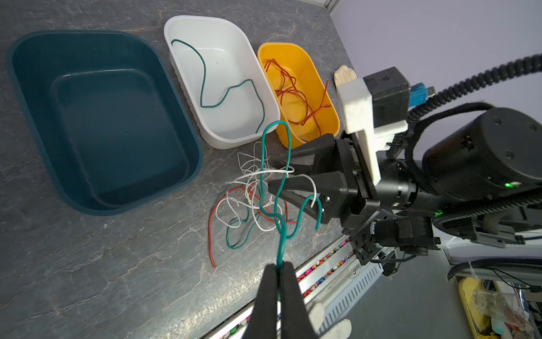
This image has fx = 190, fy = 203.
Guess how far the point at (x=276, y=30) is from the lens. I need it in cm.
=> 56.4
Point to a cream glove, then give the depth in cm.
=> Not in frame
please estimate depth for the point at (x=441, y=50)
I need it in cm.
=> 55.5
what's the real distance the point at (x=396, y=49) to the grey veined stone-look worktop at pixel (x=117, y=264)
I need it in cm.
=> 88.7
